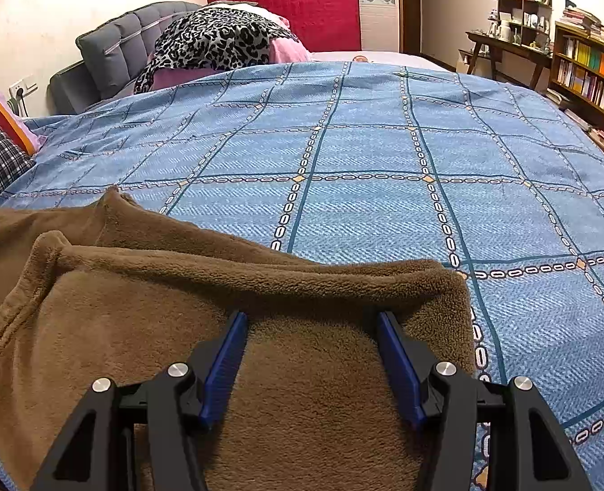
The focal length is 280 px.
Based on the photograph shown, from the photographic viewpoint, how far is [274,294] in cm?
11.6

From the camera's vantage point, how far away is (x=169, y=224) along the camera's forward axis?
17.2 centimetres

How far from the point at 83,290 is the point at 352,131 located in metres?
0.33

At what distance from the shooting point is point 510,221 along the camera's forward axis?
187 mm

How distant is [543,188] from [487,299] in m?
0.20

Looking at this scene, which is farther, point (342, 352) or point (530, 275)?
point (530, 275)

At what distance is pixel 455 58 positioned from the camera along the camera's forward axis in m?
3.04

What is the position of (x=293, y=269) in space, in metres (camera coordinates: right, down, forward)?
(-0.004, 0.011, 0.127)

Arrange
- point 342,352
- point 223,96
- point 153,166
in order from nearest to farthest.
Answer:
point 342,352, point 153,166, point 223,96

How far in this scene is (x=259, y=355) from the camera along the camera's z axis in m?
0.10

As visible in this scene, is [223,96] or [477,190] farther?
[223,96]

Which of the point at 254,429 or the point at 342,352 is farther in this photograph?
the point at 342,352

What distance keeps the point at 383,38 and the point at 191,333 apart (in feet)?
12.45

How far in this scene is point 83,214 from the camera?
211mm

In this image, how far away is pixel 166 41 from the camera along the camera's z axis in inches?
39.57

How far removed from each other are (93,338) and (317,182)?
0.720ft

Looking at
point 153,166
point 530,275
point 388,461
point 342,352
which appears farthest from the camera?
point 153,166

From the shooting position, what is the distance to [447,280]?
0.11m

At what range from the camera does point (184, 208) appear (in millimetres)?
243

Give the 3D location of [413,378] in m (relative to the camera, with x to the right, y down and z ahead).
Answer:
(0.033, 0.040, 0.071)

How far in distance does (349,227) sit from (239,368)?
0.444ft

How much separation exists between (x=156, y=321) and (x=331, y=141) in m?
0.27

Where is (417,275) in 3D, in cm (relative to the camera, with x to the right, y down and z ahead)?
(5.1, 1.3, 11.5)
